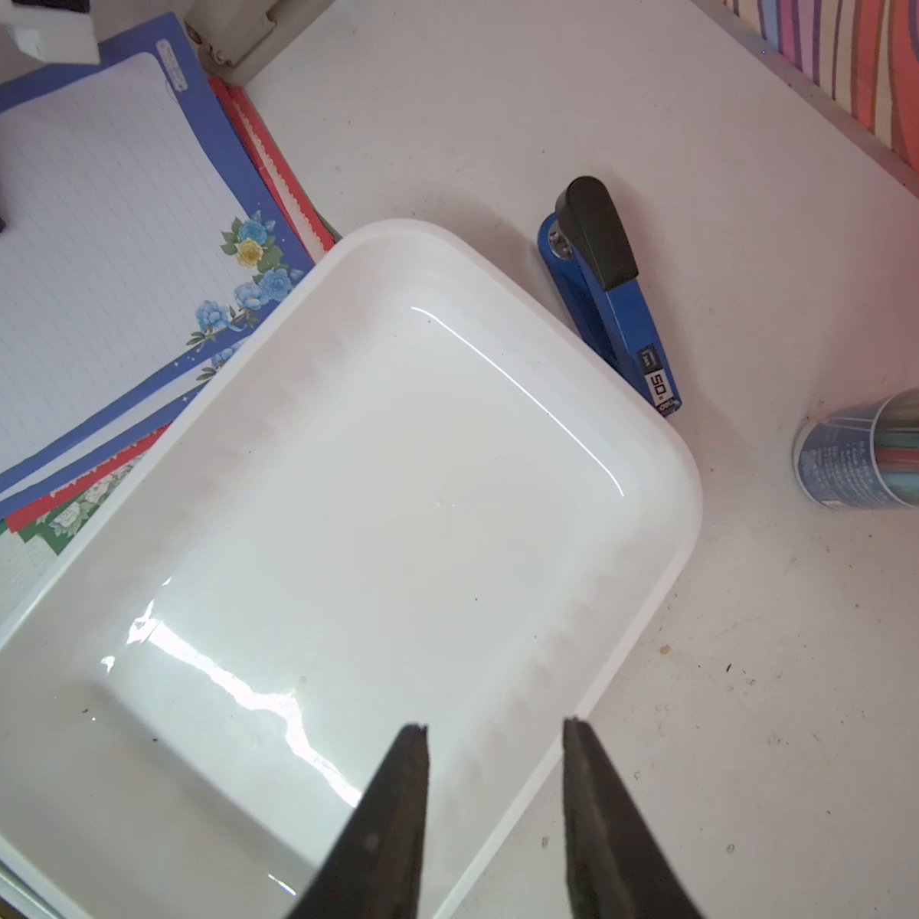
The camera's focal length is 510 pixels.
How much should the claw move across and up or down to aim at the blue stapler near column 583, row 246? No need to be exact. Answer: right by 0.05 metres, then up by 0.06 metres
How far does the hand need to go straight ahead to be even with the blue stapler near column 583, row 246? No need to be exact. Answer: 0.27 metres
